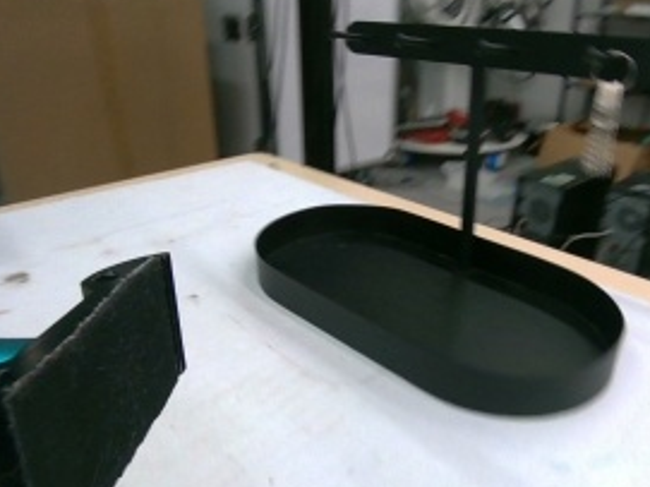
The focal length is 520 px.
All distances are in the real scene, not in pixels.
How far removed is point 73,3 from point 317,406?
6.167 ft

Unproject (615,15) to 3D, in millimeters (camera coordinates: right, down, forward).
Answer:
(1583, -1245, 2715)

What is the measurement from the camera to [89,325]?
69 mm

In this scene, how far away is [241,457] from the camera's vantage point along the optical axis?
10.48 inches

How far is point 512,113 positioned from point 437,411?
3481mm

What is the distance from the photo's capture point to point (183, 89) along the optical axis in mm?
2040

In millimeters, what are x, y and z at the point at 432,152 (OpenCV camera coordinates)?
(625, -524, 2964)

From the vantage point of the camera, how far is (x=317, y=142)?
161.6 centimetres

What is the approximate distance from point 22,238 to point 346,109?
86.71 inches

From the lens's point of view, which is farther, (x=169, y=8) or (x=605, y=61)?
(x=169, y=8)

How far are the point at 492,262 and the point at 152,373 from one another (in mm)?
375

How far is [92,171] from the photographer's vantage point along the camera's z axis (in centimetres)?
194.0

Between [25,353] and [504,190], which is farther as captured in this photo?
[504,190]

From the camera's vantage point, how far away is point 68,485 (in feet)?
0.206

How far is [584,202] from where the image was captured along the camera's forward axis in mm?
1661

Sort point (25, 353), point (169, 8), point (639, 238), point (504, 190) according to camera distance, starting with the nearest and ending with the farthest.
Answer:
point (25, 353) → point (639, 238) → point (169, 8) → point (504, 190)

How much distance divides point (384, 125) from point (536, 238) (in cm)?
131.0

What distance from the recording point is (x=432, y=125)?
3126mm

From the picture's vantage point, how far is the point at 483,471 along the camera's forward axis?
0.816 feet

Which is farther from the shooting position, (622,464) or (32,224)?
(32,224)

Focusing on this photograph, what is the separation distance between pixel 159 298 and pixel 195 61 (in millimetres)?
2123

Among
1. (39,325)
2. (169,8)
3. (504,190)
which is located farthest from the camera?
(504,190)

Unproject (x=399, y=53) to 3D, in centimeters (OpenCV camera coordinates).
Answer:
(5.7, -14.2, 39.0)
